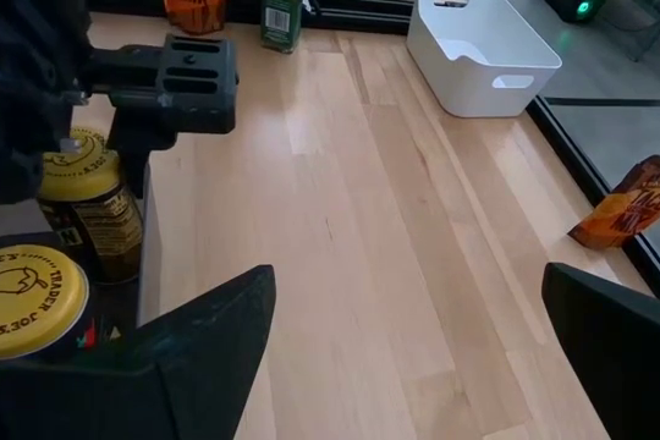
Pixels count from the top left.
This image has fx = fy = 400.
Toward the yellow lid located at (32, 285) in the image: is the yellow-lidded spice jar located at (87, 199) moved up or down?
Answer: down
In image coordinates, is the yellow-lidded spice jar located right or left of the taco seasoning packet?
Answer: left
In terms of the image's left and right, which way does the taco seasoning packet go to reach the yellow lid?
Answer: left
